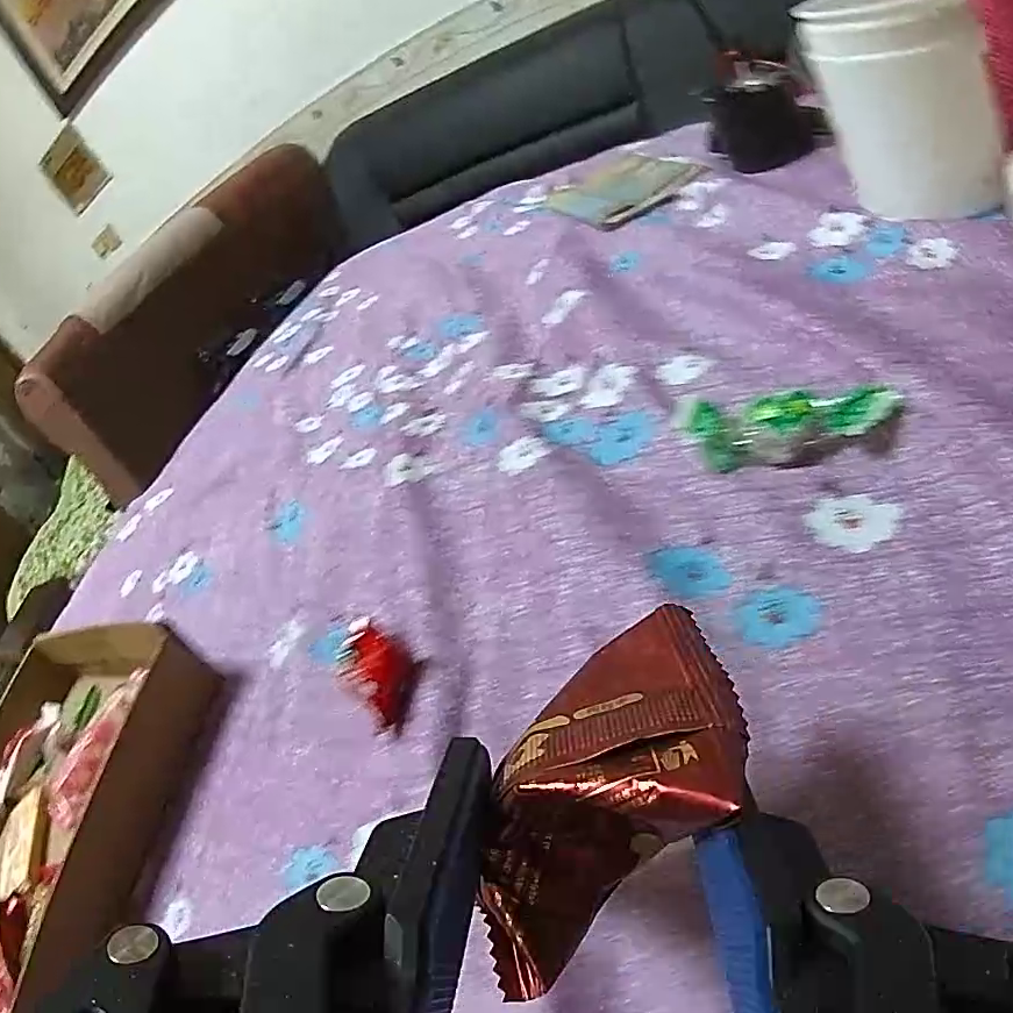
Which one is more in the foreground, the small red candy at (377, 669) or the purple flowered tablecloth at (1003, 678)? purple flowered tablecloth
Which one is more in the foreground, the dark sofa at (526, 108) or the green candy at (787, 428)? green candy
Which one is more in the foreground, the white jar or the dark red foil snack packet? dark red foil snack packet
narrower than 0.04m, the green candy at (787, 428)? Yes
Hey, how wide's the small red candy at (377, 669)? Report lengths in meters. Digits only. 0.024
